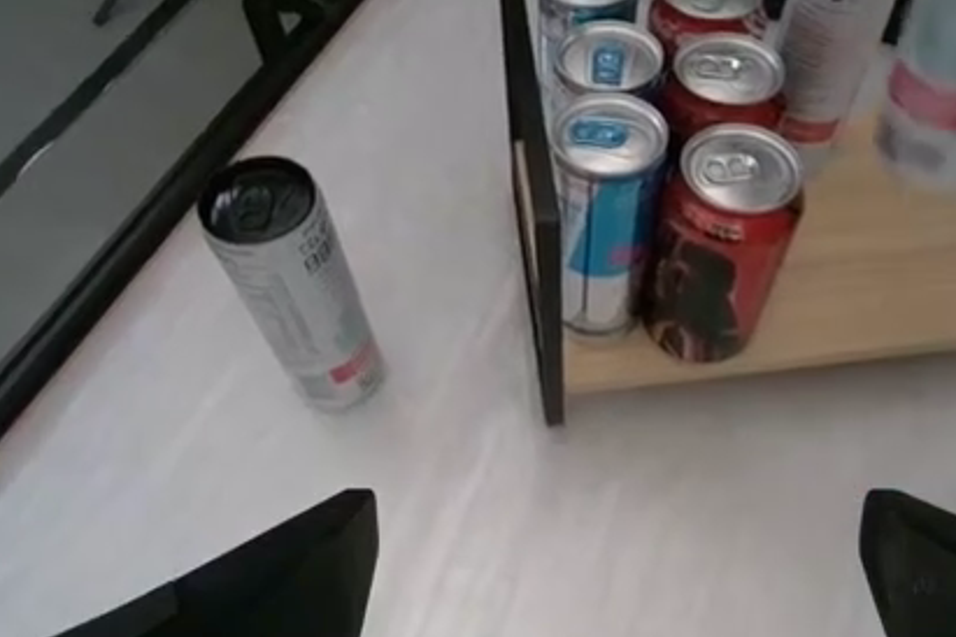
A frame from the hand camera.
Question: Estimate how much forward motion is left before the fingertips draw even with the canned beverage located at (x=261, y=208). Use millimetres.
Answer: 249

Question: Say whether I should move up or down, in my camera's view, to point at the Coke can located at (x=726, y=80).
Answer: up

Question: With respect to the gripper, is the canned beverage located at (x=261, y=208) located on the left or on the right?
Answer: left

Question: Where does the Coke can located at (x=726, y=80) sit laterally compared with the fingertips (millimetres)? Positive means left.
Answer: -77

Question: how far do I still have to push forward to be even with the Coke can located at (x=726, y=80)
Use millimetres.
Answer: 294

